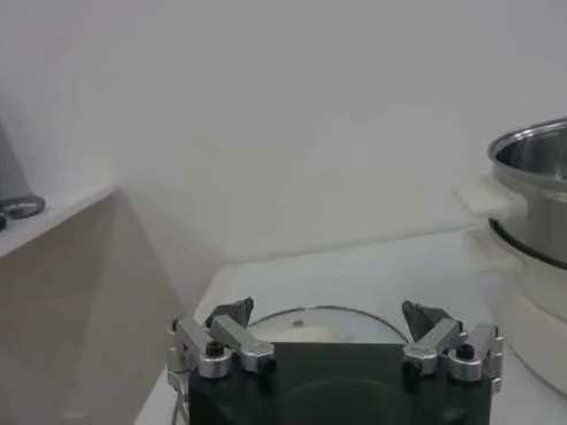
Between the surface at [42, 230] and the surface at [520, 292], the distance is 25.4 inches.
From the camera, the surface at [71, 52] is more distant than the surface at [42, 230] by 4.0 inches.
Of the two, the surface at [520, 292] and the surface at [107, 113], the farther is the surface at [107, 113].
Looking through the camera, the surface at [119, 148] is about 29.4 inches away.
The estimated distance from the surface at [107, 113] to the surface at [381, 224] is 21.7 inches.
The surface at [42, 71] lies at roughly 28.3 inches from the camera.
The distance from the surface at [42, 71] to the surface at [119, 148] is 7.3 inches.
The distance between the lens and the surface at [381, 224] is 28.3 inches.
